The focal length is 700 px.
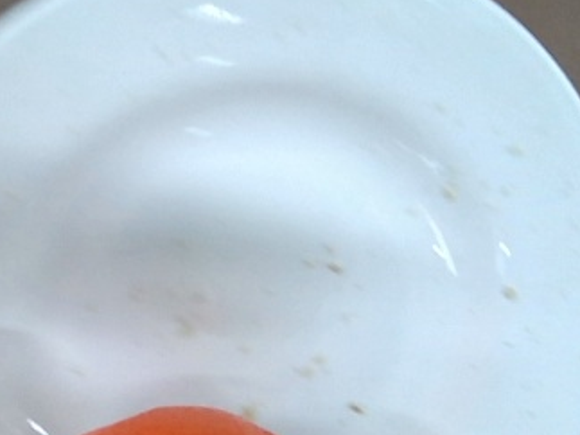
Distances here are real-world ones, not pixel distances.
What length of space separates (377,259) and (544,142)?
0.057 meters

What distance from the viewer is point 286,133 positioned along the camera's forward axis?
0.198 metres

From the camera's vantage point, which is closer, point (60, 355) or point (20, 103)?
point (20, 103)

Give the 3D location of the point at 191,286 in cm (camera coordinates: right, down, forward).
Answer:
(-2.9, 2.0, 20.3)

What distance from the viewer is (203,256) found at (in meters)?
0.202

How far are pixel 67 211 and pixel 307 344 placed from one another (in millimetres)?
85

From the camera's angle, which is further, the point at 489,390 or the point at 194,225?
the point at 489,390

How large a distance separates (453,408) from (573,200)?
77 mm

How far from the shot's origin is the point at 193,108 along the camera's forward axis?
0.185m

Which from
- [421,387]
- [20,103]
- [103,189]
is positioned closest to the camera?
[20,103]

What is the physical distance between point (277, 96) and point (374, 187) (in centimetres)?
4.3

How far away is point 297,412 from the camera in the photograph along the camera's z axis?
0.223 metres

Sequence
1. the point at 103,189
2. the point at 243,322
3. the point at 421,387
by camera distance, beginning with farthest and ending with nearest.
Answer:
1. the point at 421,387
2. the point at 243,322
3. the point at 103,189

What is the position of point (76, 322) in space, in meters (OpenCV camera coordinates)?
(-0.062, 0.030, 0.194)

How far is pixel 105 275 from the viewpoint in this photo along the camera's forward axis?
0.194m

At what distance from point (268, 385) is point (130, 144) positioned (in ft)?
0.288

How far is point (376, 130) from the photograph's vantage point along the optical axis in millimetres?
204

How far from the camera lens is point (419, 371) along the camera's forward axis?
0.232 meters

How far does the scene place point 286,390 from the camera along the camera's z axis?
0.220m

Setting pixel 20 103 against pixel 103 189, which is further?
pixel 103 189

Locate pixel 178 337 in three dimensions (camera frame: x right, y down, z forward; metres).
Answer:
(-0.034, 0.036, 0.205)

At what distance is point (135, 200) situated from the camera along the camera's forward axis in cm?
19.0

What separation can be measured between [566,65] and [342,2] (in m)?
0.090
